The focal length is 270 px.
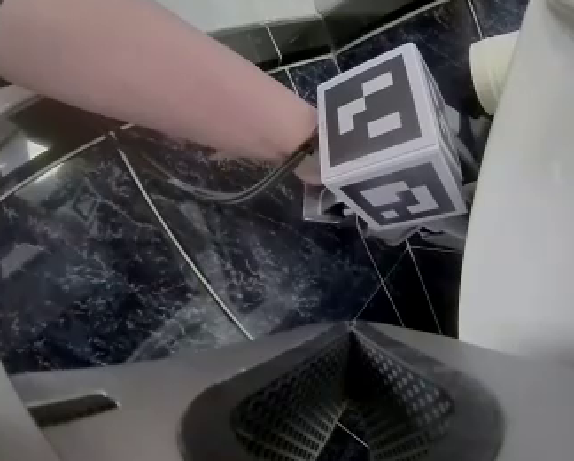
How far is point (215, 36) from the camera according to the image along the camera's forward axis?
0.270m

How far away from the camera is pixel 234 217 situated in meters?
0.315

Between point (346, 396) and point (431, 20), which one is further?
point (431, 20)

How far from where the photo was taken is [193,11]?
25.2 centimetres

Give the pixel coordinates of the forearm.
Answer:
(139, 54)

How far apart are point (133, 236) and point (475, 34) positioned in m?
0.425

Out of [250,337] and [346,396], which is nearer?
[346,396]

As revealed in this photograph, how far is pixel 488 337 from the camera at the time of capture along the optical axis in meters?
0.120

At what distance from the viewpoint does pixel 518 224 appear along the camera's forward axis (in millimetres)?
88

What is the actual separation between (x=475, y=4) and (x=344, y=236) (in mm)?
362

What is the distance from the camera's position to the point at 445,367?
0.227 feet

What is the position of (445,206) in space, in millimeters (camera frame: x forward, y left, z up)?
(133, -89, 11)

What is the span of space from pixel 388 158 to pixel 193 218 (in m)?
0.231

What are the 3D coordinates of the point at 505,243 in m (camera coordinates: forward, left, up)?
(0.096, -0.097, -0.010)

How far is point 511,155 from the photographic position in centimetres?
8.4

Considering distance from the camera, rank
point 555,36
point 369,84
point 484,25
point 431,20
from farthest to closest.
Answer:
point 431,20, point 484,25, point 369,84, point 555,36

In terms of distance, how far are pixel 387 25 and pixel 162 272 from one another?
0.402m

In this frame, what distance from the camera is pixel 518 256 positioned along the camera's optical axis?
9.2 cm
